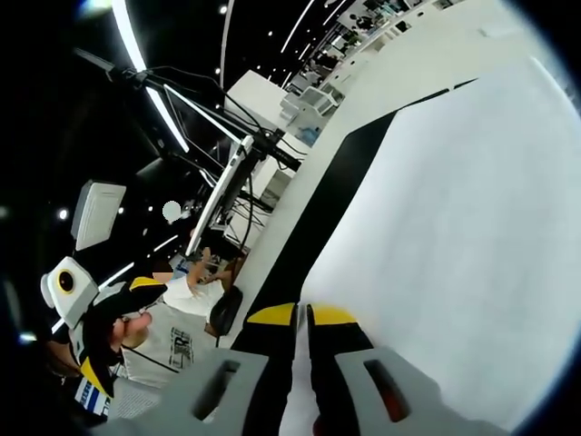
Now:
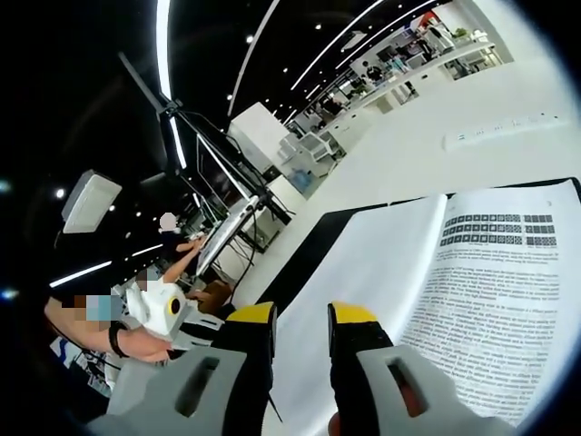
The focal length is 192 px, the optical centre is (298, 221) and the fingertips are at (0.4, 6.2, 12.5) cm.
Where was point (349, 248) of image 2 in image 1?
[398, 157]
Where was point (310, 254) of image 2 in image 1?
[335, 190]
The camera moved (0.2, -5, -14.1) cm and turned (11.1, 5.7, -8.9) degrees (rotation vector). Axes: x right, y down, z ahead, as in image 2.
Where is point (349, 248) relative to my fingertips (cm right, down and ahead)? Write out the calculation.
Match in image 1: (398, 157)
Lens distortion: too large to triangulate
Estimated depth ~ 27.0 cm
Right of the camera ~ 7.3 cm
Down from the camera ~ 3.9 cm
From the fingertips = (right, down, depth) - fingertips = (7.3, 3.9, 27.0) - (0.4, 6.2, 12.5) = (6.9, -2.3, 14.5) cm
Is that point where the fingertips would close? no
